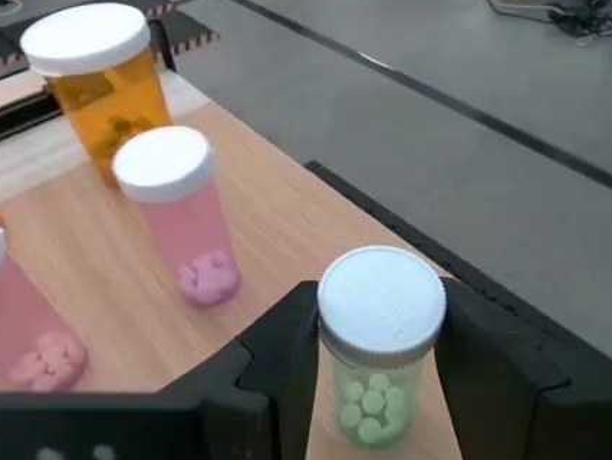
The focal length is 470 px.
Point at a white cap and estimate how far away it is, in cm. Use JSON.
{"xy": [88, 38], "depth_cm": 16.8}
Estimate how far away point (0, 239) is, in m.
0.11
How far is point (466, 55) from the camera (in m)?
2.24
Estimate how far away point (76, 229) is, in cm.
19.4
